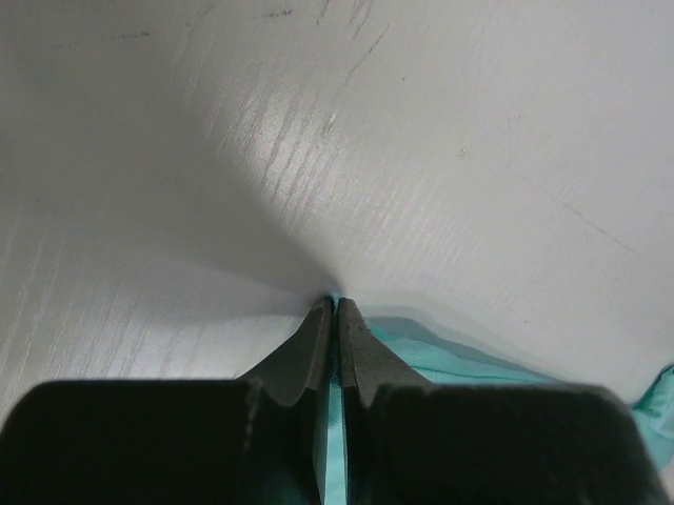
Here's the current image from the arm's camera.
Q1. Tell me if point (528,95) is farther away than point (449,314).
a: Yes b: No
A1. b: No

